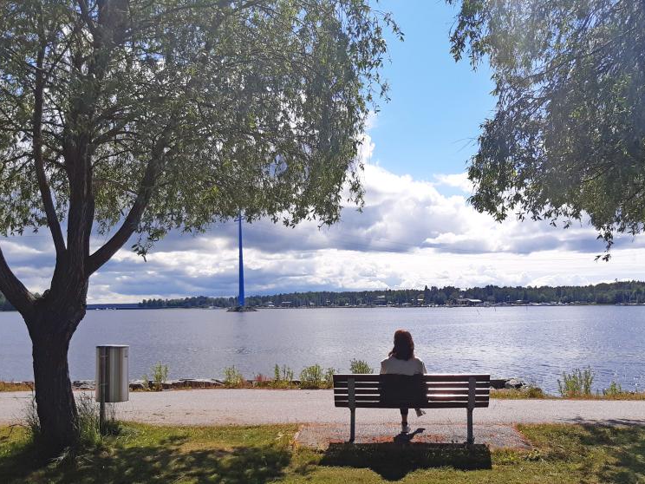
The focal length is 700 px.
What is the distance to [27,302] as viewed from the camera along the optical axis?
8.91 meters

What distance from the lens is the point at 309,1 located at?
10.0m

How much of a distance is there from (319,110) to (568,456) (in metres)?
5.62

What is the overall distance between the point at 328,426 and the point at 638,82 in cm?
630

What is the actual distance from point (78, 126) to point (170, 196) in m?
2.25

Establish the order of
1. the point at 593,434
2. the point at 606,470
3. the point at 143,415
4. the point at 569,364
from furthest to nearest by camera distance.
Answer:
the point at 569,364 > the point at 143,415 > the point at 593,434 > the point at 606,470

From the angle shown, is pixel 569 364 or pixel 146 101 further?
pixel 569 364

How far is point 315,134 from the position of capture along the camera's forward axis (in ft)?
33.2

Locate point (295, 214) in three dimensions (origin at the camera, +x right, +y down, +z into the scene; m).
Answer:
(-0.45, -0.46, 11.69)

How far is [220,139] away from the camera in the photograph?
908 cm

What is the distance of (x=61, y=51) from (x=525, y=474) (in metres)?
7.68

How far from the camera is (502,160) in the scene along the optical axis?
427 inches

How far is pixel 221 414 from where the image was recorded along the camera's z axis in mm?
11706

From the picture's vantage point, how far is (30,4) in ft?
25.5

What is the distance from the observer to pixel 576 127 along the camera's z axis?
10.3m

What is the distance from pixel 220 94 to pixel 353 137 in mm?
2422

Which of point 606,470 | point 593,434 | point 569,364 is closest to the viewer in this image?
point 606,470

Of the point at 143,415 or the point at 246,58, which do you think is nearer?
the point at 246,58

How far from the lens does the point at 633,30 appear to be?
353 inches

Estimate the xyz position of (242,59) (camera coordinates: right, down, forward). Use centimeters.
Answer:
(-109, -248, 955)

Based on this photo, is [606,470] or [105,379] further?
[105,379]

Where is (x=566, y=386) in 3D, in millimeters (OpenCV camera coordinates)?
(5644, 3338, 16004)

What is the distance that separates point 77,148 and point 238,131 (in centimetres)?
205
